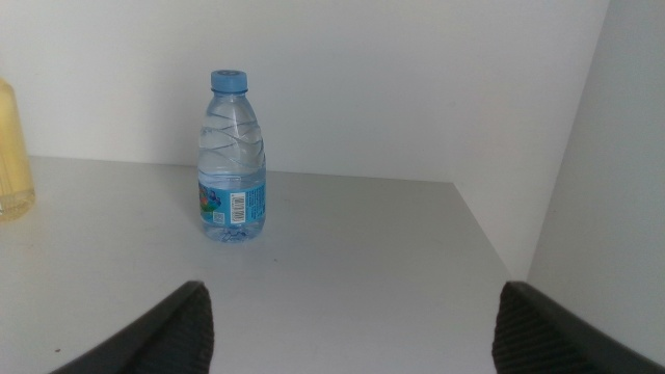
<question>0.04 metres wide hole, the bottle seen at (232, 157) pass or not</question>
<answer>no</answer>
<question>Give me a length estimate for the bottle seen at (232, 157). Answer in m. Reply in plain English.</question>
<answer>The true length of the bottle seen at (232, 157), not its pixel size, is 0.171 metres.</answer>
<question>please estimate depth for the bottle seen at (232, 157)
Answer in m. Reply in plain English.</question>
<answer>The camera is separated from the bottle seen at (232, 157) by 0.459 metres.</answer>
